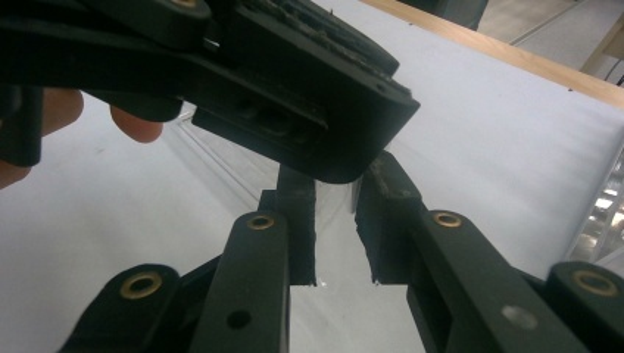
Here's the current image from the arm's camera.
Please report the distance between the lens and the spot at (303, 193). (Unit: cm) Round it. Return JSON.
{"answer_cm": 8}
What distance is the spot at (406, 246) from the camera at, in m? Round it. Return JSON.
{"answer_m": 0.08}
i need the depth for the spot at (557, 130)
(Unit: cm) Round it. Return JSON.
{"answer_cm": 29}
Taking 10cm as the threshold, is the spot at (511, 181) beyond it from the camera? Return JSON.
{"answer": true}
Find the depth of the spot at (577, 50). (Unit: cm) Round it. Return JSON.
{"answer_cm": 195}
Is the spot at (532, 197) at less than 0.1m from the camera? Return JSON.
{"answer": false}
